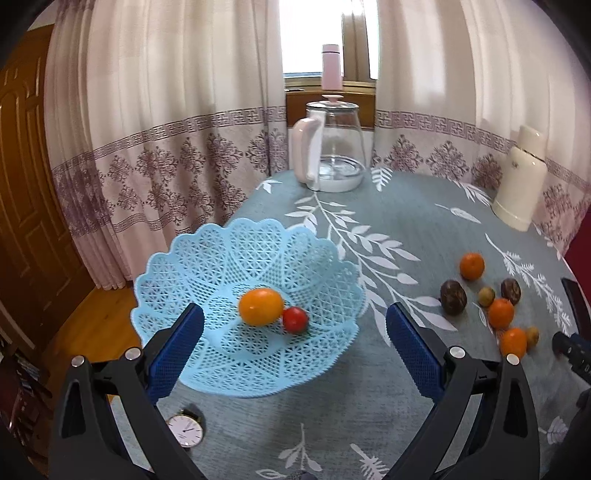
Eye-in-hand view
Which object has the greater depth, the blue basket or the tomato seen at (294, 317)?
The blue basket.
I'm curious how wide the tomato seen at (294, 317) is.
Approximately 2.4 cm.
